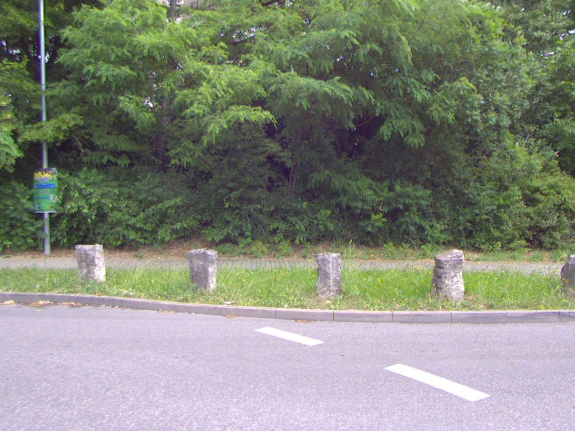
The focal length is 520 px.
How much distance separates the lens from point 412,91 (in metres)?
11.2

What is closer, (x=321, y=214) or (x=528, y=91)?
(x=321, y=214)

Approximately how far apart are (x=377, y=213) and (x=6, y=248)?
28.8ft

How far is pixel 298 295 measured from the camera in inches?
292

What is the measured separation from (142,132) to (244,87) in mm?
5690

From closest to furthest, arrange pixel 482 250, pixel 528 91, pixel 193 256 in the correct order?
1. pixel 193 256
2. pixel 482 250
3. pixel 528 91

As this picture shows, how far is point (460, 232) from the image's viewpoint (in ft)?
44.7

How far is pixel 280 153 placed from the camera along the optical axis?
15.9 m

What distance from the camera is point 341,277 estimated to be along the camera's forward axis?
774cm

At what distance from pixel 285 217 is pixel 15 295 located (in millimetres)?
7157

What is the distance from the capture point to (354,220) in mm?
13420

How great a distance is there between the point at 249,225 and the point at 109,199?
3.47m

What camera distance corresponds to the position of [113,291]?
765cm

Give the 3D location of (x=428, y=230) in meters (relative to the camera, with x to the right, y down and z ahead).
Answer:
(3.63, 0.37, 13.53)

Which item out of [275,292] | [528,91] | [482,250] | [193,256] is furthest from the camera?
[528,91]

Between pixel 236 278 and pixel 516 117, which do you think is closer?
pixel 236 278

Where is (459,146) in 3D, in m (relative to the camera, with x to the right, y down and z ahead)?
(4.88, -1.88, 14.93)

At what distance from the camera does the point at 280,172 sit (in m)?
16.4

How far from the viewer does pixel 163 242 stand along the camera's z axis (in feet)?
41.1

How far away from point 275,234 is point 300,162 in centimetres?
203

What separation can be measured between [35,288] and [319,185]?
7812 mm

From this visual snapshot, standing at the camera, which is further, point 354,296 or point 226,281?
point 226,281

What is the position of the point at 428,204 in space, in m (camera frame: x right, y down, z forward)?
(3.60, -0.28, 13.38)
